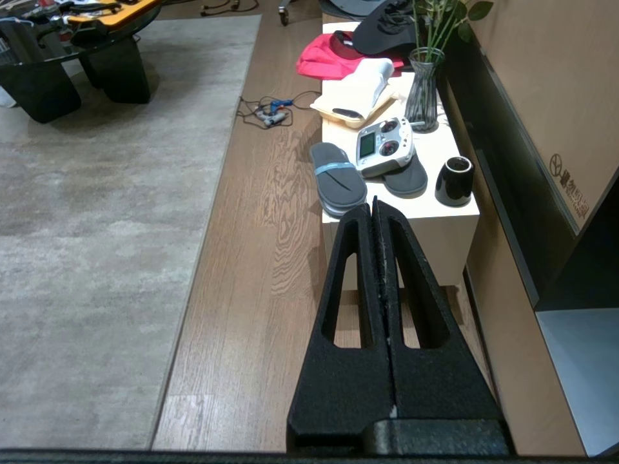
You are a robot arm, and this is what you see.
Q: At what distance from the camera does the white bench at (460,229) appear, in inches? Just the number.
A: 40.6
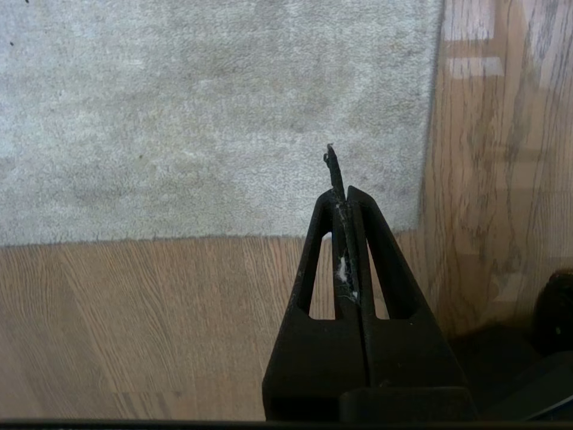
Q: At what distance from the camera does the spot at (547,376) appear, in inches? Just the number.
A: 13.1
